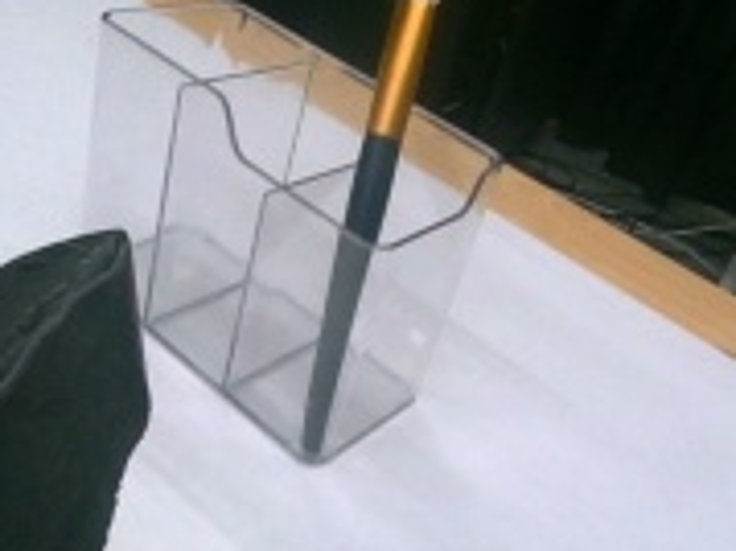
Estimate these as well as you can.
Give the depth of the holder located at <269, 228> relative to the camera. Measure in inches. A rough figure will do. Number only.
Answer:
11
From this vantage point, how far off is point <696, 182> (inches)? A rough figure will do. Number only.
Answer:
84
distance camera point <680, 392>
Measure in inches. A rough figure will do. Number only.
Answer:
15
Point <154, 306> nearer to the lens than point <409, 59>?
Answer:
Nope
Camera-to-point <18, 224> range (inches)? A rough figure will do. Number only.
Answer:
14
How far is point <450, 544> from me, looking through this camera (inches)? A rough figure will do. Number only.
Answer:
11
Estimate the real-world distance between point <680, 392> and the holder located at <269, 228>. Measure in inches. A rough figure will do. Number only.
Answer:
8
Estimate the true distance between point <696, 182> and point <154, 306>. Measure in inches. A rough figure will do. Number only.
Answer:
80
